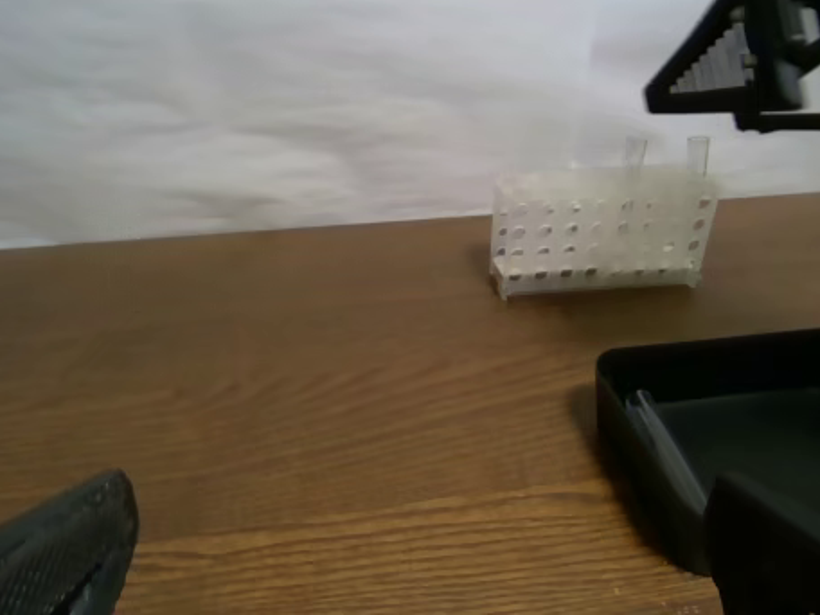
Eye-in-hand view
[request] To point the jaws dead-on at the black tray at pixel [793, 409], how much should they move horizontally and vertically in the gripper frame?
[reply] In the gripper's own frame, pointing the fingers straight at the black tray at pixel [793, 409] calls for a shift of 0.24 meters to the right and 0.16 meters down.
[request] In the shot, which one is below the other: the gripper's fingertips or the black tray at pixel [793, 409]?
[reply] The gripper's fingertips appear below the black tray at pixel [793, 409] in the shot.
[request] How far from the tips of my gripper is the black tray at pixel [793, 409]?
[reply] The black tray at pixel [793, 409] is 0.37 meters away.
